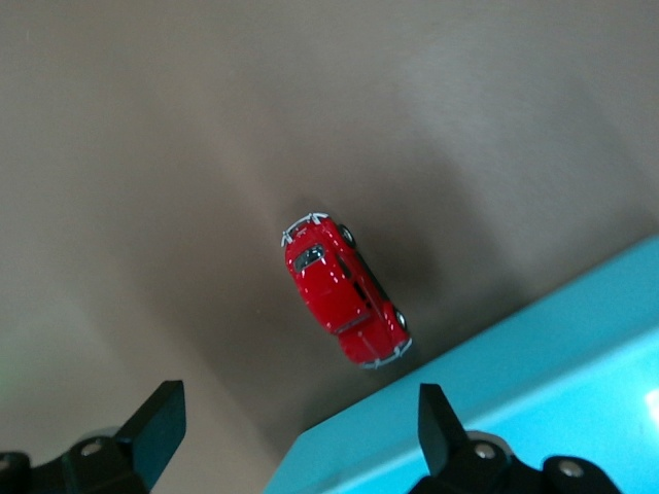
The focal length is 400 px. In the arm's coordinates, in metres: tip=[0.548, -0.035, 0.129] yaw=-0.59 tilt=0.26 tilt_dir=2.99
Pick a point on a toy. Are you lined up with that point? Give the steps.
Toy: at (340, 288)
Where the gripper would land: (348, 310)
Offset right in the picture ≈ -0.006 m
Offset up in the picture ≈ 0.014 m
Picture right, in the arm's axes = (cos(yaw), sin(yaw)) = (cos(-0.59), sin(-0.59)) = (0.831, -0.556)
Picture up, in the arm's axes = (-sin(yaw), cos(yaw)) = (0.556, 0.831)
Move = offset right * picture right + offset up * picture up = -0.006 * (0.831, -0.556) + 0.014 * (0.556, 0.831) = (0.003, 0.015) m
Goal = tip + move = (0.548, -0.035) + (0.003, 0.015) = (0.551, -0.020) m
Length of the move = sqrt(0.003^2 + 0.015^2) = 0.015 m
Lined up (within 0.02 m)? 0.015 < 0.02, so yes
